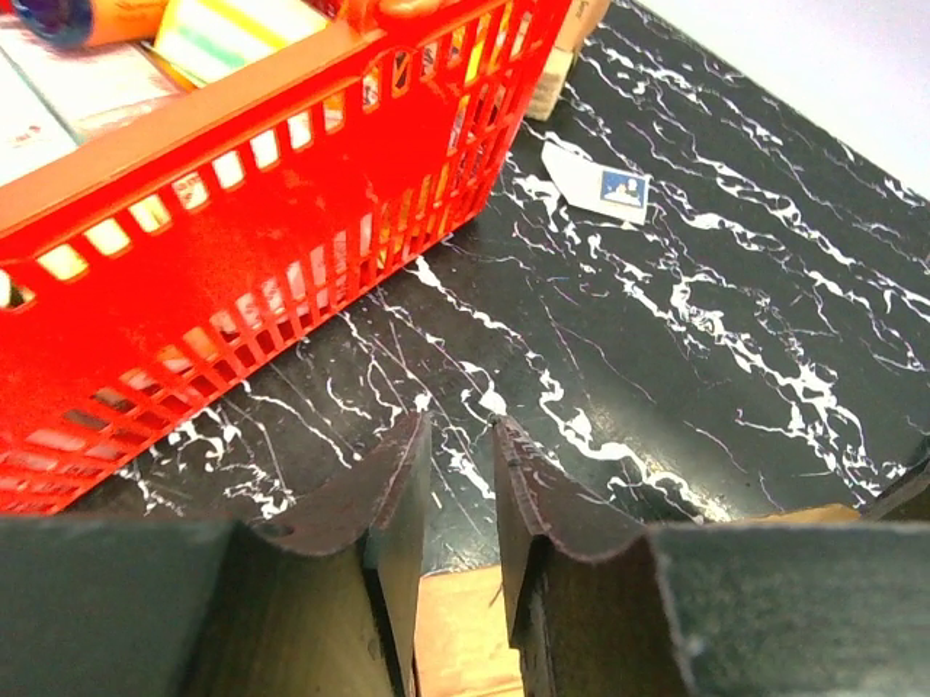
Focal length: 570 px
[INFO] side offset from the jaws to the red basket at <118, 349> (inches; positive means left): 6
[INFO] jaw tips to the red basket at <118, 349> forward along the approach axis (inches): 3
